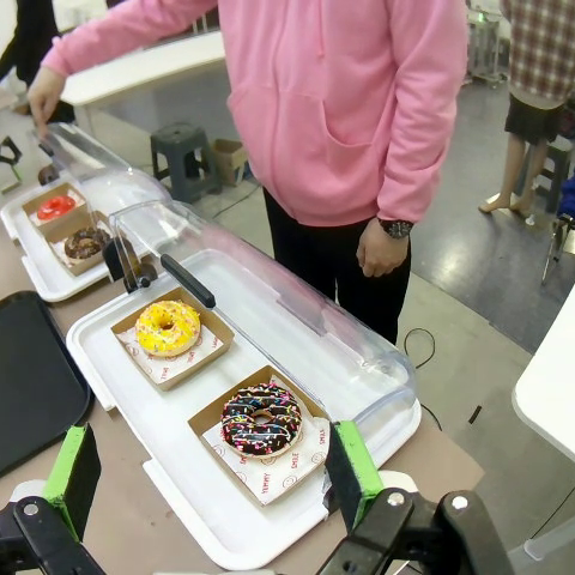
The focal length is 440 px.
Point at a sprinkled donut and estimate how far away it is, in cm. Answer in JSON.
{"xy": [252, 437], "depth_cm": 48.4}
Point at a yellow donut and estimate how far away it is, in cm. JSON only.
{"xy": [169, 324], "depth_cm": 63.2}
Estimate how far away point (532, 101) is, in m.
1.258
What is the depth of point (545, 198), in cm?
193.5
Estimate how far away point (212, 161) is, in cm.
233.0
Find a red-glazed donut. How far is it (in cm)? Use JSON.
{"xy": [56, 206], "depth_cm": 95.0}
